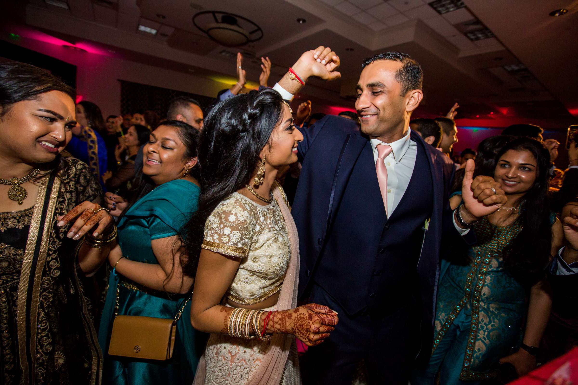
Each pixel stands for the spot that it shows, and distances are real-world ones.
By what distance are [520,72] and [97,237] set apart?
31.0 feet

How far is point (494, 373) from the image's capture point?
1609 millimetres

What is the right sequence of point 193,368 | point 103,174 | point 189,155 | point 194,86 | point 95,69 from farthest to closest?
point 194,86
point 95,69
point 103,174
point 189,155
point 193,368

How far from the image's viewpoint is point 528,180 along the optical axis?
1.62 m

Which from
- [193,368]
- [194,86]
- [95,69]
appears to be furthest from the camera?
[194,86]

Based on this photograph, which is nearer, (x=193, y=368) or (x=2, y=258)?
(x=2, y=258)

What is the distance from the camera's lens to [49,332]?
1.19 meters

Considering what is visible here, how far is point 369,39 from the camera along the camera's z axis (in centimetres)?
588

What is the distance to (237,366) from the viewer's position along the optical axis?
1.12 m

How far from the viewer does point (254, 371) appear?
1.11 metres

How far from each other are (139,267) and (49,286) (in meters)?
0.36

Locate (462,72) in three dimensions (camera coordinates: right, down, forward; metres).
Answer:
(4.27, -2.98, 6.69)

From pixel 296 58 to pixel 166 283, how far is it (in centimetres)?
741

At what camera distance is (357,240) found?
4.39ft

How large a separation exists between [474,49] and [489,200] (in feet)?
22.2

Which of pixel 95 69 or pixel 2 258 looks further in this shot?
pixel 95 69

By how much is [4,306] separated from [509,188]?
102 inches

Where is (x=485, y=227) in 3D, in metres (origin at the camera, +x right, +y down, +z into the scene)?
(1.22, 0.21, 1.68)

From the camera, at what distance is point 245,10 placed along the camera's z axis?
202 inches

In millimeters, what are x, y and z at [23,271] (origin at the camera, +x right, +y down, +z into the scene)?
(-1083, 322, 1107)

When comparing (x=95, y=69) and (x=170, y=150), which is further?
(x=95, y=69)

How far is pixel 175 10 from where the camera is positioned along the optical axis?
17.9 feet

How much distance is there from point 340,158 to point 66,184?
1.30m
